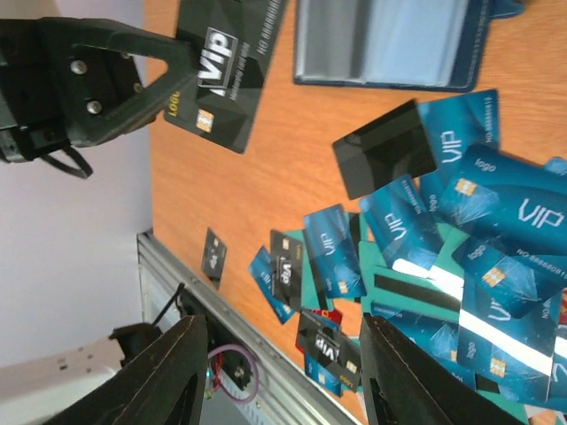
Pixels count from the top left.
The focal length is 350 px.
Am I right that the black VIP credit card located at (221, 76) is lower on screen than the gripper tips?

No.

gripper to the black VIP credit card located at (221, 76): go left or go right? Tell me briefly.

Left, no doubt.

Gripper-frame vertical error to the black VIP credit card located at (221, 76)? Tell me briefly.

I'd say 2.2 inches up.

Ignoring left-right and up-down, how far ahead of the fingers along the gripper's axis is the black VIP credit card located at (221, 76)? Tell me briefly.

Close to 4.7 inches.

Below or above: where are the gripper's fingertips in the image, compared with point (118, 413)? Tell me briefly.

In the image, the gripper's fingertips are above point (118, 413).

